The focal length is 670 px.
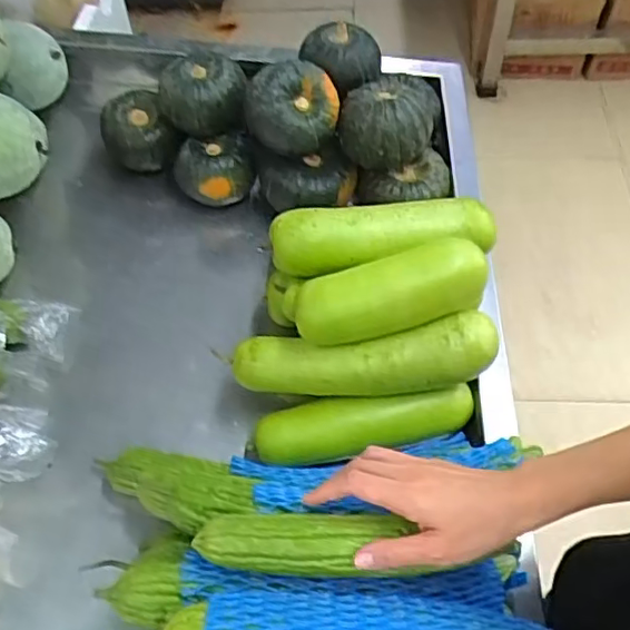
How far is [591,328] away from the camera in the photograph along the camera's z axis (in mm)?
1783

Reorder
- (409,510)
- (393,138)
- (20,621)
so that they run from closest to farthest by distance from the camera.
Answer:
1. (409,510)
2. (20,621)
3. (393,138)

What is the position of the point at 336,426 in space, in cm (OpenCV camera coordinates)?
(2.2, 11.2, 67.1)

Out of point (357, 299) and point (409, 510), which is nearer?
point (409, 510)

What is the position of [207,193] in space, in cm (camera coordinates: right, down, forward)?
(-14.0, -15.8, 87.0)

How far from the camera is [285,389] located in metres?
0.669

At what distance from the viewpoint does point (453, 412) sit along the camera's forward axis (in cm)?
69.1

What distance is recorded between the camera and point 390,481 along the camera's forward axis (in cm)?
47.4

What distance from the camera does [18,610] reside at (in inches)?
24.20

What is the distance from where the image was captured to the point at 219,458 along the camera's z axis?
72.0cm

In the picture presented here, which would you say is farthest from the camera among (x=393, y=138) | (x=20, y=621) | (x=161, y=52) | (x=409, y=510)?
(x=161, y=52)

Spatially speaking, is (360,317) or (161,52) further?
(161,52)

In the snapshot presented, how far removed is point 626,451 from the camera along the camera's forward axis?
1.466 feet

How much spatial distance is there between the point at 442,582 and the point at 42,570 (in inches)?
15.14

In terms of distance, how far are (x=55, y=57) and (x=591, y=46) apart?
5.589 ft

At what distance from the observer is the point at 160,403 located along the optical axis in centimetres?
73.3

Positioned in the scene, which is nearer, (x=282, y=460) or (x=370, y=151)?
(x=282, y=460)

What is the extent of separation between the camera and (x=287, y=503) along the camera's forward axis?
0.537 m

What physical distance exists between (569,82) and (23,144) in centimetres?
191.4

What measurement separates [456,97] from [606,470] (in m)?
0.733

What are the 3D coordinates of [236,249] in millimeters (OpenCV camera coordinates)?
(-103, -86, 879)

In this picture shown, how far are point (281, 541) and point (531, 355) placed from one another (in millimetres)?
1390

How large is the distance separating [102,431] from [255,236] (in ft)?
1.057
